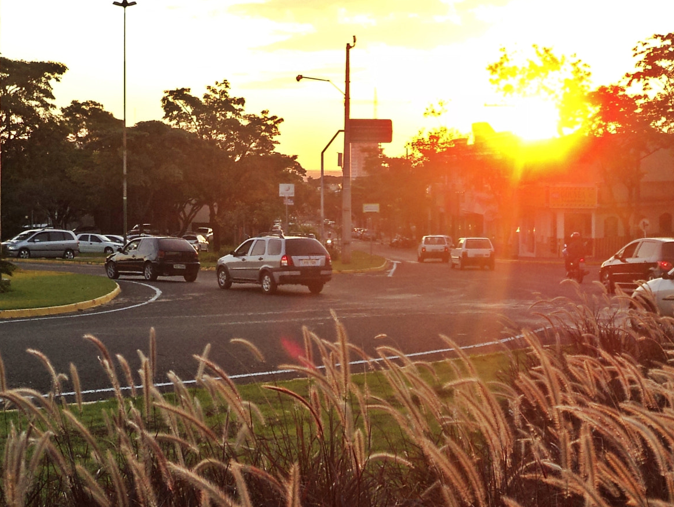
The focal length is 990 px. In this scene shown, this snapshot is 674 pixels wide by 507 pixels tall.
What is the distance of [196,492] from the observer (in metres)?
3.46

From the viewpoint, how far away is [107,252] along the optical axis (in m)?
66.9

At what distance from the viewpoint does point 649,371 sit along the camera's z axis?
476 cm

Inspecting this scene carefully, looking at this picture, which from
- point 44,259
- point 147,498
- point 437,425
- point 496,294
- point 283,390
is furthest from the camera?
point 44,259

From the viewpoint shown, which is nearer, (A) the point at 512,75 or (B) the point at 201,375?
(B) the point at 201,375

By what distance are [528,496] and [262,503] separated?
3.27 ft

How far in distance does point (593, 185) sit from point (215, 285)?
141ft

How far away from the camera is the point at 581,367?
18.6 ft

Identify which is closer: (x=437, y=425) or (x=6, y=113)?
(x=437, y=425)

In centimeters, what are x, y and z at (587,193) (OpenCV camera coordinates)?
(1788, -430, 6983)

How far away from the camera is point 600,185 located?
70.8m

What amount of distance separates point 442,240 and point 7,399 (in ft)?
188

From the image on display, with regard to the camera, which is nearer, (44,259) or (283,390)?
(283,390)

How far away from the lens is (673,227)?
229 feet

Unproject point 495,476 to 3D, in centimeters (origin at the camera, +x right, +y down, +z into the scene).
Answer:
(58, 82, 359)

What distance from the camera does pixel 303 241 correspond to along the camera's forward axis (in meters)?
29.7

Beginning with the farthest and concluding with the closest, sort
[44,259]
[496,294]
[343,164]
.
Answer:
[44,259] > [343,164] > [496,294]

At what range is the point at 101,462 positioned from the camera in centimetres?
335

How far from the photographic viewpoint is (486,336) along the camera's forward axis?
1608 centimetres

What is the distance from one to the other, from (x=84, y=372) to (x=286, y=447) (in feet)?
26.1

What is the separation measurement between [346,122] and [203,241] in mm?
30728

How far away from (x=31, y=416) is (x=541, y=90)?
64.5m

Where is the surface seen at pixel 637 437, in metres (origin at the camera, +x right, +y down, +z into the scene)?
(1.17, 0.72, 3.77)
